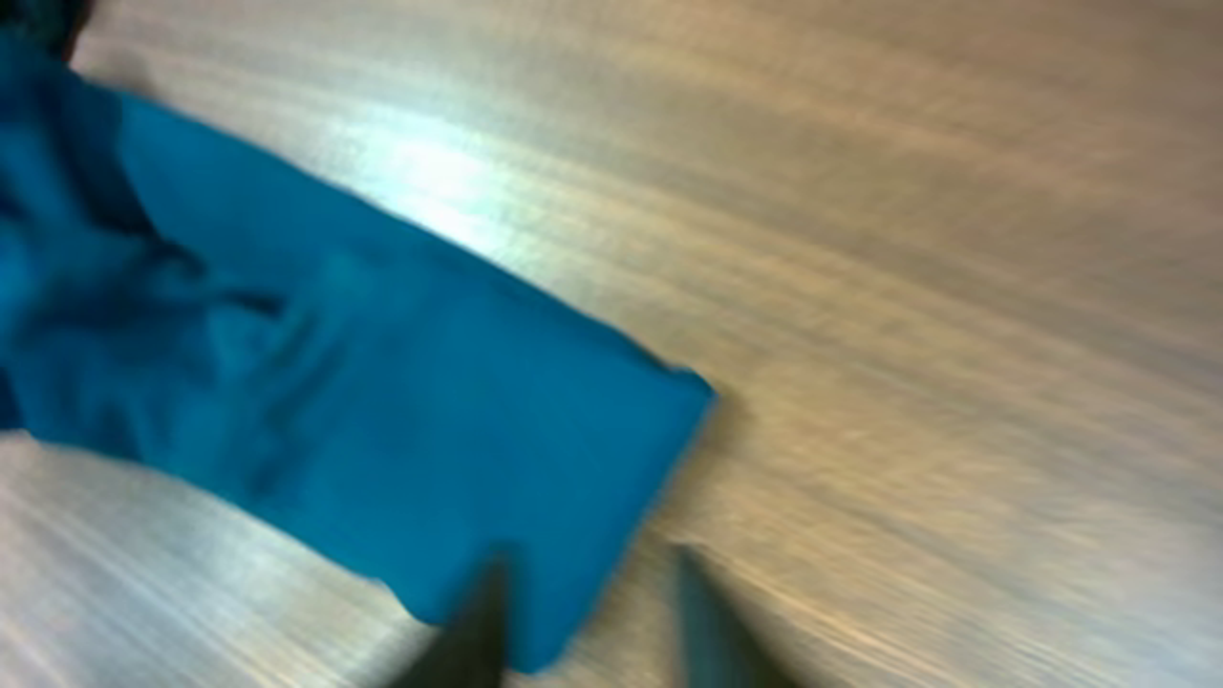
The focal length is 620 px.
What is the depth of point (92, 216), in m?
0.33
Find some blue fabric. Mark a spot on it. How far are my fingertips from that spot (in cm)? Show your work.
Where the fingertips would meet: pixel (604, 570), depth ≈ 9.5 cm
Blue fabric: pixel (260, 343), depth ≈ 31.6 cm
Ahead = object depth − fingertip depth = 31.6 − 9.5 = 22.1 cm
Right of the fingertips ≈ -17.6 cm
Down from the fingertips ≈ -3.5 cm
Total distance = √(ahead² + right² + down²) = √(22.1² + (-17.6)² + (-3.5)²) = 28.5 cm
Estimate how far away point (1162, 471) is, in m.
0.23
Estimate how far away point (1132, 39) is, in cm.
24.8
